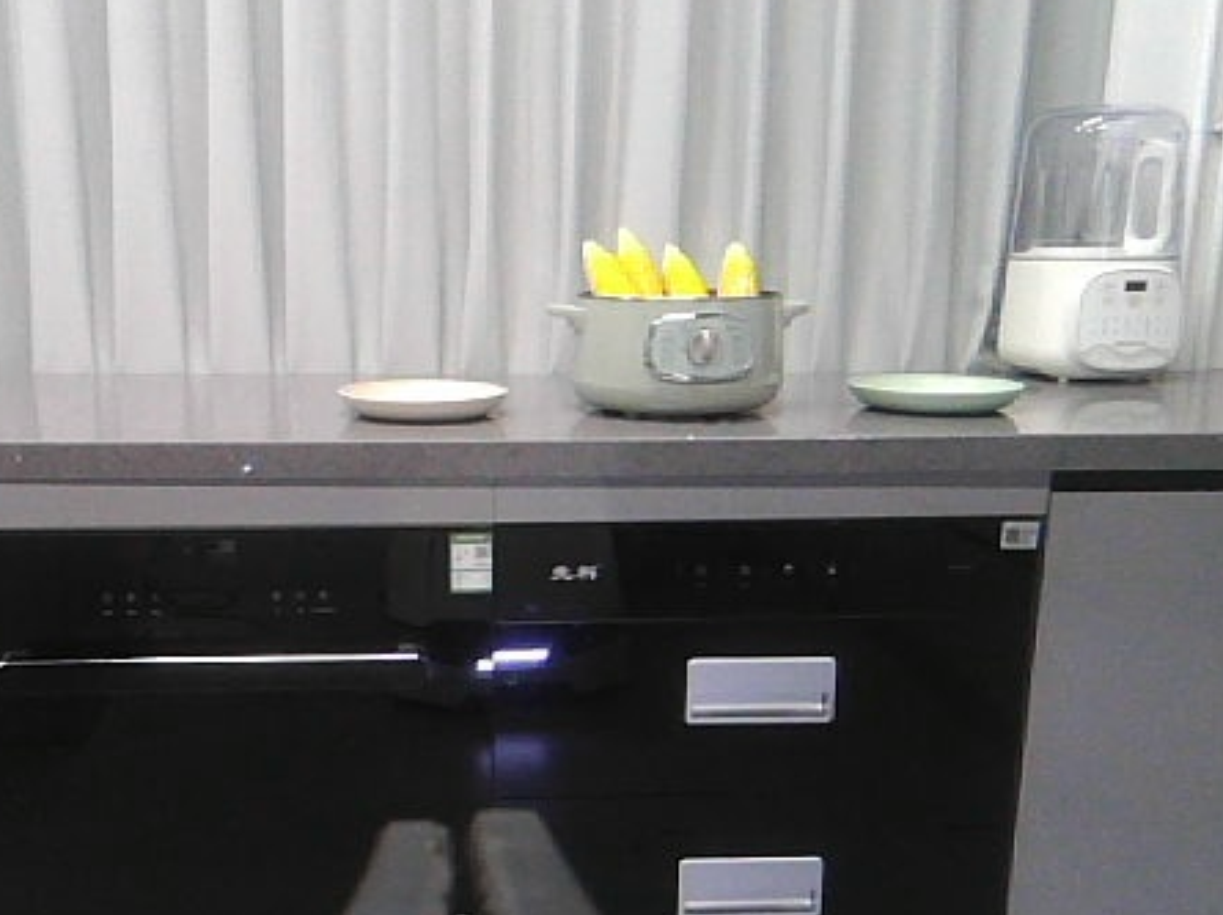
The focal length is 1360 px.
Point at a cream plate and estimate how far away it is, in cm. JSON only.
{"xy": [424, 394], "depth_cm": 163.7}
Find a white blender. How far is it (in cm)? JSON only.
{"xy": [1092, 248], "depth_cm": 185.9}
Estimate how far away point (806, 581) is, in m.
1.466
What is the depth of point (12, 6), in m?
1.873
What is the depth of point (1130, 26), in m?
1.974
